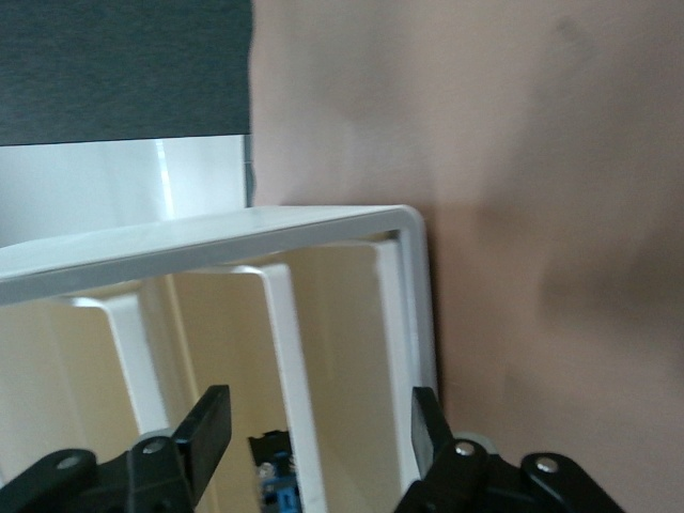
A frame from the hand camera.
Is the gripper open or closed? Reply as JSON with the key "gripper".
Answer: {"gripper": "open"}
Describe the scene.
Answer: A white-framed unit with cream-coloured compartments split by white dividers stands against a pinkish-beige surface. A small blue and black object sits in one compartment, and a dark grey panel is at the top left. Two black gripper fingers reach in from the bottom.
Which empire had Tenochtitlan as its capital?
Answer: The Aztec Empire
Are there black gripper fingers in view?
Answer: Yes, at the bottom edge.
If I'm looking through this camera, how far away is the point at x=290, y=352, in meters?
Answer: Approx. 0.207 m
